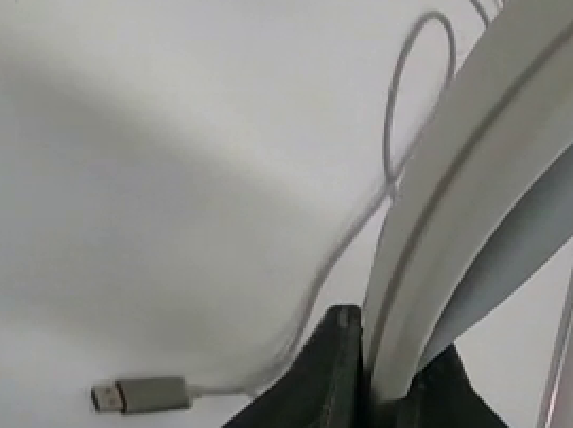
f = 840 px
(1) Is the point at [357, 49] more in the foreground than the point at [172, 229]? Return a boolean.
Solution: False
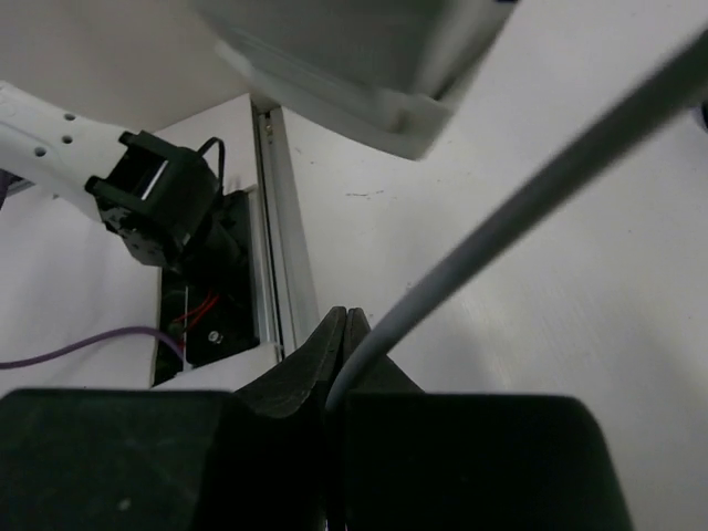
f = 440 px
(2) Is the point at [508, 63] more in the foreground than the point at [407, 251]? Return a boolean.
Solution: False
